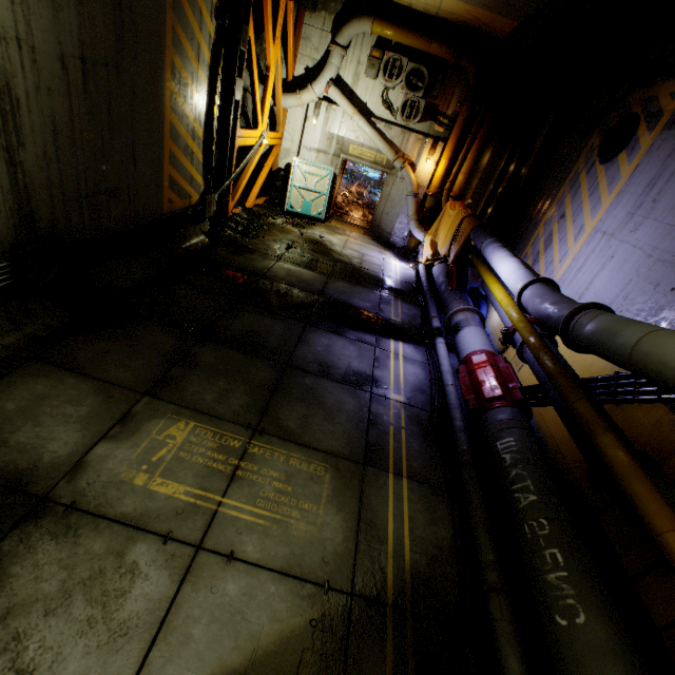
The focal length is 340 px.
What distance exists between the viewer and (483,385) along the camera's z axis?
5641 mm

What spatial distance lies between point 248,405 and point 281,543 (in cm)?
188

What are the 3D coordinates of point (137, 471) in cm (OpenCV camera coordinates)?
(-210, 141, 355)

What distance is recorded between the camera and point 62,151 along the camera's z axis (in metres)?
4.54

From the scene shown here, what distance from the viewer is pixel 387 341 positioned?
24.2 ft

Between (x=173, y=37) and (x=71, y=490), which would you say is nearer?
(x=71, y=490)

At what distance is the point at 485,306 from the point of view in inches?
365

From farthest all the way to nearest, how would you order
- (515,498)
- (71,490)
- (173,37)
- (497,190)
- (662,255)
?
(497,190) → (173,37) → (662,255) → (515,498) → (71,490)

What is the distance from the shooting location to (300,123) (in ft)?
42.7

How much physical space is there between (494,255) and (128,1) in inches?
288

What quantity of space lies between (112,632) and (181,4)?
862 cm

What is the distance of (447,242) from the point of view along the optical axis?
1091 centimetres

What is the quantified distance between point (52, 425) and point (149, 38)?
594cm

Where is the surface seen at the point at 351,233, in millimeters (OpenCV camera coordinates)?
(591, -4309, 14000)

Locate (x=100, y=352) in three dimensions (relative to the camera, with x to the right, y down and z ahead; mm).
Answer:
(-3338, 216, 4758)

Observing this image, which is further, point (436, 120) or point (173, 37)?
point (436, 120)

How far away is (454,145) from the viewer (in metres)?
12.1

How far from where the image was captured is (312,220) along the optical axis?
13891 millimetres

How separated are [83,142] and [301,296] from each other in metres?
4.55

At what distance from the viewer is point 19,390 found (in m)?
3.93

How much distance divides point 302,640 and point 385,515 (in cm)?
150

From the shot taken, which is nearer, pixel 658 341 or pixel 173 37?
pixel 658 341

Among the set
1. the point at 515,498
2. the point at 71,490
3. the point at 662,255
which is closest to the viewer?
the point at 71,490
